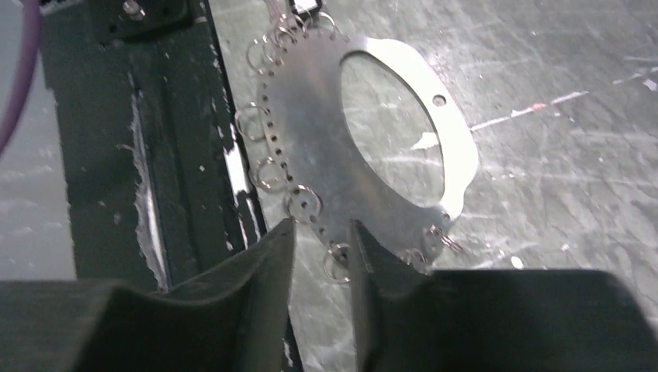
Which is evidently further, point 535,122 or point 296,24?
point 296,24

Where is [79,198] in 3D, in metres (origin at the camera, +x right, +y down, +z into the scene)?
(-0.166, 0.009, 0.217)

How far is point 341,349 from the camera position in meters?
0.188

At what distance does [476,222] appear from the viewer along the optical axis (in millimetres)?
197

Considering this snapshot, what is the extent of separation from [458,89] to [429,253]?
10.7 centimetres

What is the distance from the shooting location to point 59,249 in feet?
0.691

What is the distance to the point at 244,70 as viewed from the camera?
234 mm

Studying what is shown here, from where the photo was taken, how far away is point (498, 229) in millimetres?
195

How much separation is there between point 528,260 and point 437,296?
0.621ft

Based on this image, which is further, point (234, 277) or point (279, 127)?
point (279, 127)

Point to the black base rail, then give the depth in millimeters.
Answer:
(155, 155), 221 millimeters

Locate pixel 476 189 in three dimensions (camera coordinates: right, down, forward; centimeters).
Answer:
(8.5, 0.3, 20.1)

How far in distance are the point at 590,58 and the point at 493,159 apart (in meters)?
0.095

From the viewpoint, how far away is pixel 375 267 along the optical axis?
0.285ft

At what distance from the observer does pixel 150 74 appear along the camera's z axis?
0.772ft

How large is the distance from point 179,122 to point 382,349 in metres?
0.214

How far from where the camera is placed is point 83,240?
0.210 meters

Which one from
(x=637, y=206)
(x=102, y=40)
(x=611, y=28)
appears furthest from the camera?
(x=102, y=40)
